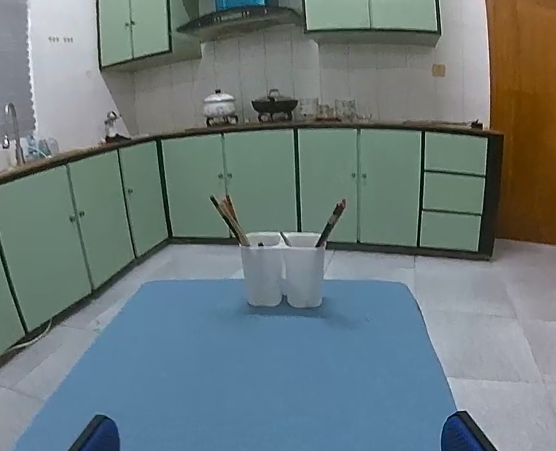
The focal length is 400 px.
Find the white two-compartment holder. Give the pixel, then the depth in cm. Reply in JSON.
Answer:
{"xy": [275, 270], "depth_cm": 71.8}

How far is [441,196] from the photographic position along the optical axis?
2192mm

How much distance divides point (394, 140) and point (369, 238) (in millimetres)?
620

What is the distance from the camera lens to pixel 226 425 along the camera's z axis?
0.443m

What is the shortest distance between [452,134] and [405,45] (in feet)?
2.780

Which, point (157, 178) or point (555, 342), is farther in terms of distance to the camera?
point (157, 178)

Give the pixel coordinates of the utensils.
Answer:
(229, 219)

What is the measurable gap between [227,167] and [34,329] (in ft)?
4.883

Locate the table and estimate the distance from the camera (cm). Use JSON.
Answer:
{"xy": [227, 380], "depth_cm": 53.4}

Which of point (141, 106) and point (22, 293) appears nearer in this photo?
point (22, 293)

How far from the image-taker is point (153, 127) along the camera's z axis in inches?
125.10

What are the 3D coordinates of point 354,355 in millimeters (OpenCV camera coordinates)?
(117, 195, 579)

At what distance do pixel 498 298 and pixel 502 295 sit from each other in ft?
0.170

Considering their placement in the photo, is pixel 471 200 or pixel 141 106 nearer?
pixel 471 200

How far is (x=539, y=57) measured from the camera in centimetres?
220.6

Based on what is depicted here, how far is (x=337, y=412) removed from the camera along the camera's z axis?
46.0 centimetres

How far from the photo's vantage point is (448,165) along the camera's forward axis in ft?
6.988

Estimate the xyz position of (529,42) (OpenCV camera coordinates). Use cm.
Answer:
(170.8, -137.9, 219.6)

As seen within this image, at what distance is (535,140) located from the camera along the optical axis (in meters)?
2.388

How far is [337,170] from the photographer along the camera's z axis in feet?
7.663
